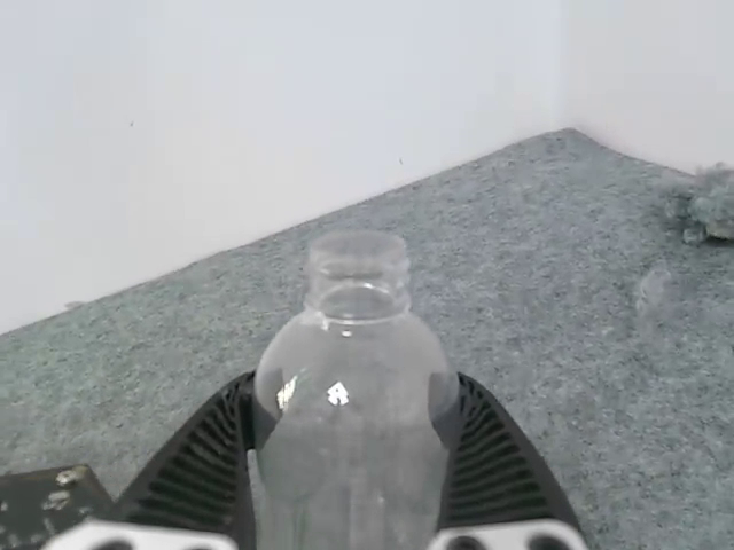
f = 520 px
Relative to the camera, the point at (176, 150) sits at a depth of 46.2cm.
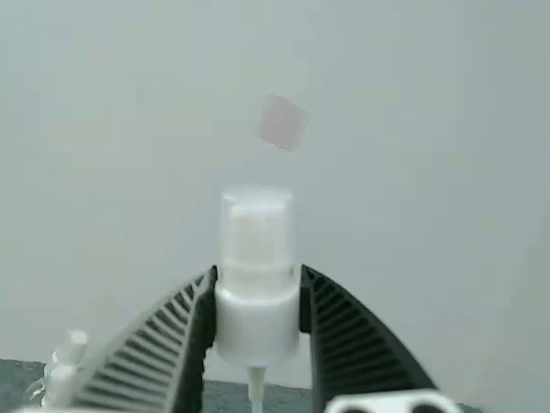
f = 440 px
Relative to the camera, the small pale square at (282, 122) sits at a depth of 57.0cm.
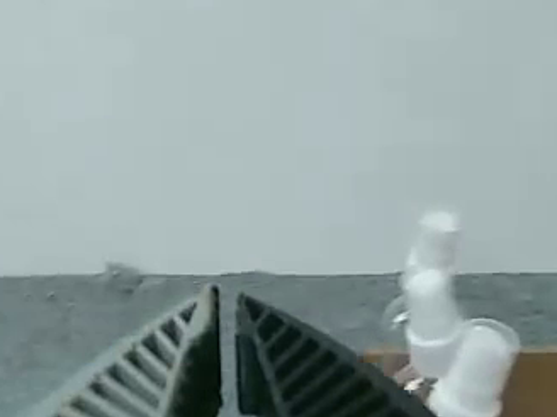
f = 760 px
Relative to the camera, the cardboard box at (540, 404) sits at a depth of 44.4cm.
